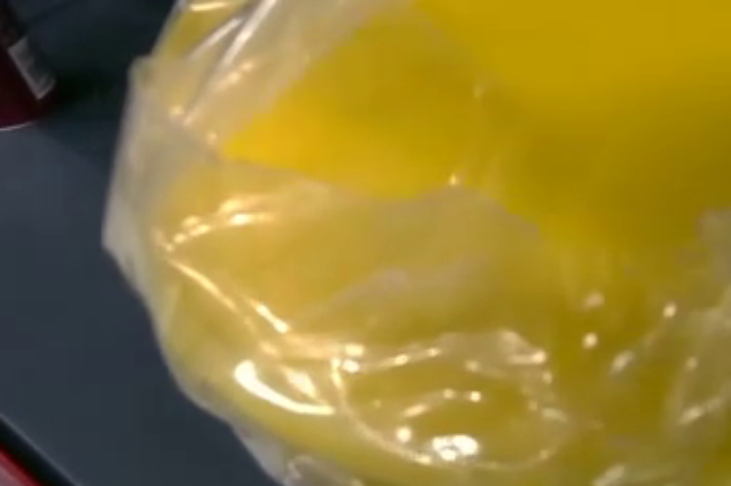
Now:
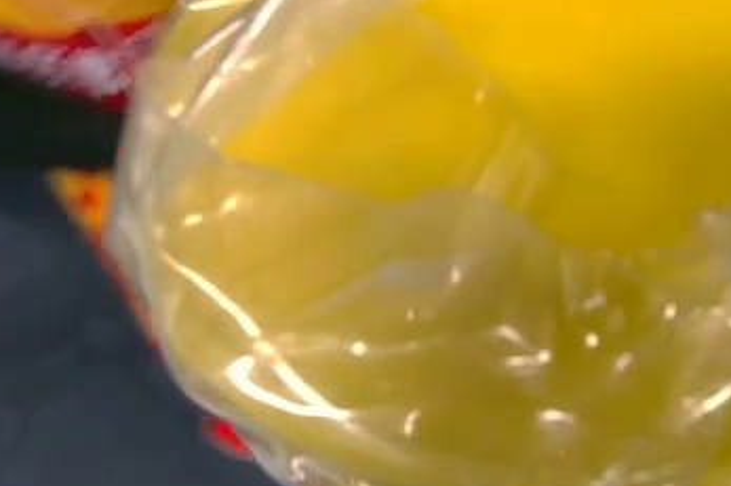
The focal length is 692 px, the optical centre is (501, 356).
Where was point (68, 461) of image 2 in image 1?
[184, 422]
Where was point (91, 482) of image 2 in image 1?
[205, 443]
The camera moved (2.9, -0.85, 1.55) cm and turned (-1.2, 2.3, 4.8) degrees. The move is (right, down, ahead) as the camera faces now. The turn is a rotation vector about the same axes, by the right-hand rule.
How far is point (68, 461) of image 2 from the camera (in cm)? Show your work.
In image 1: (184, 422)
Lens distortion: small
Without the rotation = (184, 422) rotated by (1.2, -2.3, -4.8) degrees = (157, 436)
Disparity in x = 157 - 68 = 89 px
Pixels from centre = 157 - 501 = -344 px
Depth = (focal length · move right - pixels from centre · move ahead) / disparity = (692 · 2.9 - (-344) · 1.55) / 89 = (2006.8 - (-533.2)) / 89 = 2540 / 89 = 28.5 cm
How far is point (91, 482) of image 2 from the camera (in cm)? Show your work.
In image 1: (205, 443)
Lens distortion: small
Without the rotation = (205, 443) rotated by (1.2, -2.3, -4.8) degrees = (180, 456)
Disparity in x = 180 - 91 = 89 px
Pixels from centre = 180 - 501 = -321 px
Depth = (focal length · move right - pixels from centre · move ahead) / disparity = (692 · 2.9 - (-321) · 1.55) / 89 = (2006.8 - (-497.55)) / 89 = 2504.35 / 89 = 28.1 cm
